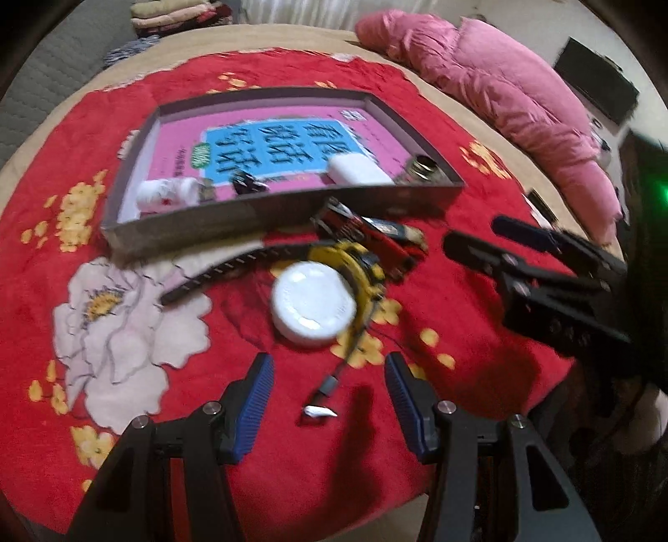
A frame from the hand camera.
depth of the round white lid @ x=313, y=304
14.7 centimeters
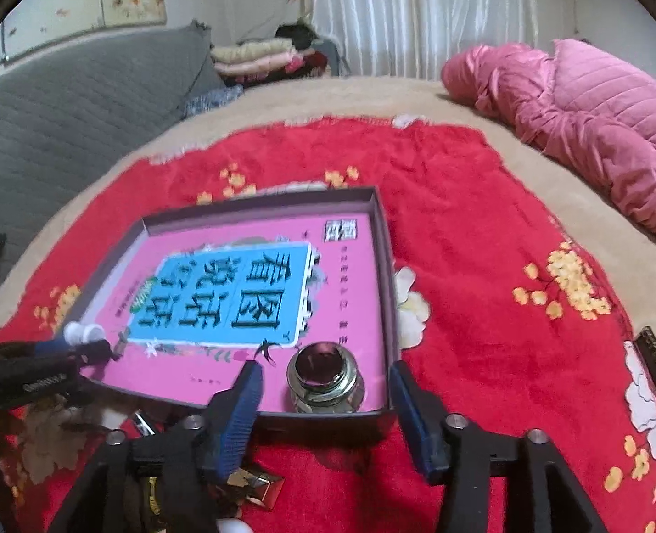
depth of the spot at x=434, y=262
23.7 centimeters
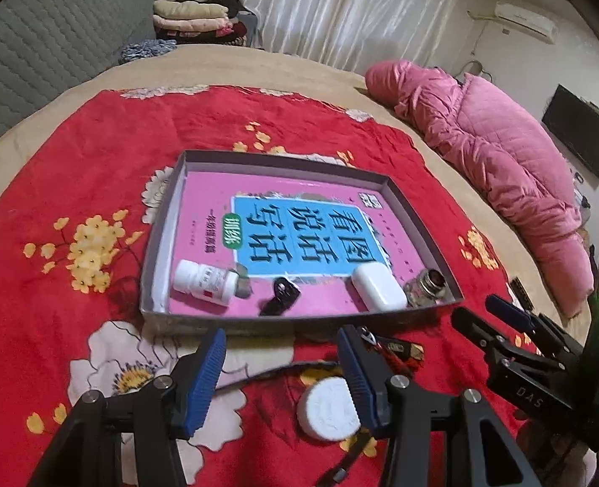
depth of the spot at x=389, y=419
6.1 centimeters
